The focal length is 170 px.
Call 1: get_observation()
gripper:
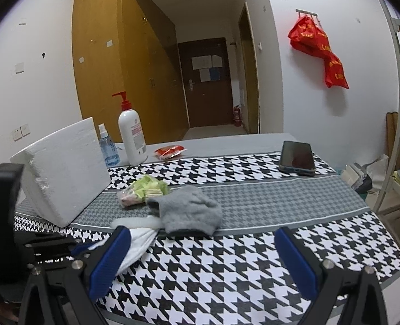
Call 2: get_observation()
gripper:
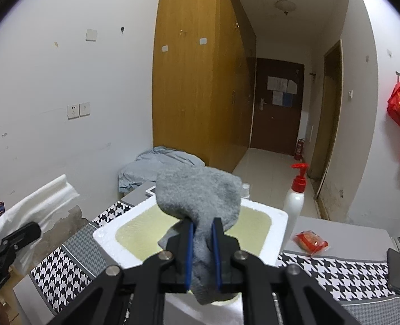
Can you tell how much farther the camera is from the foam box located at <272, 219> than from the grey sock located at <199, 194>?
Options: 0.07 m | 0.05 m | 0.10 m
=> 0.07 m
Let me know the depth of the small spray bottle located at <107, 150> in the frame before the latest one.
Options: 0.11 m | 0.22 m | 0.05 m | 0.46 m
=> 0.46 m
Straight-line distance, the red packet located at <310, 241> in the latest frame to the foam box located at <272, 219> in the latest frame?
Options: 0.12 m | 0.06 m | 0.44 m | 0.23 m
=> 0.23 m
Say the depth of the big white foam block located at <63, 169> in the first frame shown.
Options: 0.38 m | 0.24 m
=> 0.24 m
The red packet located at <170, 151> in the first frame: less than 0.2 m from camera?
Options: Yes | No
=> No
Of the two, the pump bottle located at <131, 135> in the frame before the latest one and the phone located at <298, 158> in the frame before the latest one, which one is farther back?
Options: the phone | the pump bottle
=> the pump bottle
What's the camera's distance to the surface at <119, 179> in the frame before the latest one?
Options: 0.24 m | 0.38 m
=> 0.38 m
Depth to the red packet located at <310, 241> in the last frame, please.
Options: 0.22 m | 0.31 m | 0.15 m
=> 0.31 m
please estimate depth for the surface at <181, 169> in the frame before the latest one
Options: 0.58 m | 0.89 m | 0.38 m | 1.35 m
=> 0.38 m
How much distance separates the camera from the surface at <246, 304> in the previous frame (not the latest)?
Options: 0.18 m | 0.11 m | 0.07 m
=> 0.11 m
